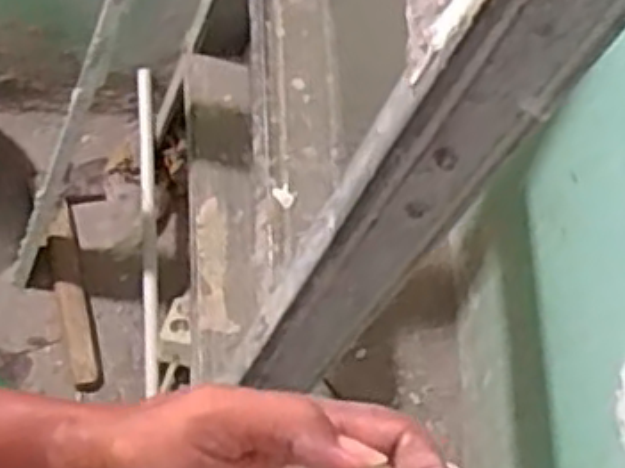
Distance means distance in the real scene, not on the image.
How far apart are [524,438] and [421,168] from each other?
680 mm

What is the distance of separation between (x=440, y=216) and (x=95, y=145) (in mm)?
1079

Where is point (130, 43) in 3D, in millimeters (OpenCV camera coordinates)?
(-258, -270, 1492)

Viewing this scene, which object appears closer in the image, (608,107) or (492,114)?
(492,114)

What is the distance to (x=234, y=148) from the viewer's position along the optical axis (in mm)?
1279

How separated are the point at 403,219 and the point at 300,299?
0.14 m

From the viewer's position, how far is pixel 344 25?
135.8 centimetres

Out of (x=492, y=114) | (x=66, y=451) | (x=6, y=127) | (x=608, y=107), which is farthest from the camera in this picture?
(x=6, y=127)

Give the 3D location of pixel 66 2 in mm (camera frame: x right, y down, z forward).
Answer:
(-327, -309, 1396)

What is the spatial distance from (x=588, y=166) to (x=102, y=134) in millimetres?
849

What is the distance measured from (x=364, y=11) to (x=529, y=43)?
0.82m

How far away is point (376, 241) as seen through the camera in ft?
2.35

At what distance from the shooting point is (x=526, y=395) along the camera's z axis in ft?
4.06

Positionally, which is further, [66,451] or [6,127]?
[6,127]

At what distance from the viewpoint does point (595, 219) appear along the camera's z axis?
3.460ft

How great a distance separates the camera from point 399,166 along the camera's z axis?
63.2 centimetres

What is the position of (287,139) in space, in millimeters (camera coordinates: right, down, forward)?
(-23, -82, 940)

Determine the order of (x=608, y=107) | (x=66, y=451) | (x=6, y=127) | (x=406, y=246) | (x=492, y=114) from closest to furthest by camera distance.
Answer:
(x=66, y=451)
(x=492, y=114)
(x=406, y=246)
(x=608, y=107)
(x=6, y=127)

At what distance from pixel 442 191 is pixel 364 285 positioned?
0.463ft

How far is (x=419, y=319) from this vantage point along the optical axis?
1568mm

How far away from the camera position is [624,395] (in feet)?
3.13

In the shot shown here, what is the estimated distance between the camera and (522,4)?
51.5cm
